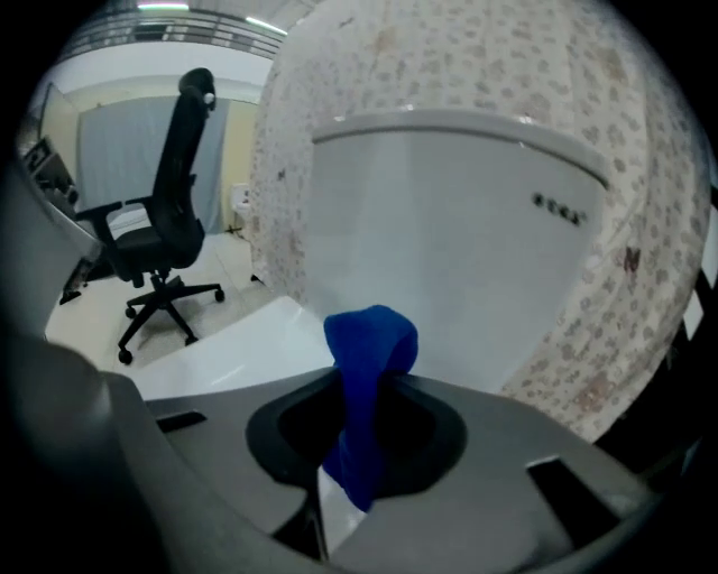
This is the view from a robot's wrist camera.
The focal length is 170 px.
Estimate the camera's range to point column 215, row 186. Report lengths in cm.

145.5 cm.

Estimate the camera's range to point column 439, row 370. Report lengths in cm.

19.1 cm.

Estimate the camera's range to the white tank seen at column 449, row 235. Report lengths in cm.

14.0 cm.

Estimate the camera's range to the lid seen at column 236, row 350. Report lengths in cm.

19.5 cm.

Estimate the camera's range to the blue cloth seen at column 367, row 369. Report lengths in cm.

9.0 cm.

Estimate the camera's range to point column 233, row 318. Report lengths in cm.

75.1 cm.

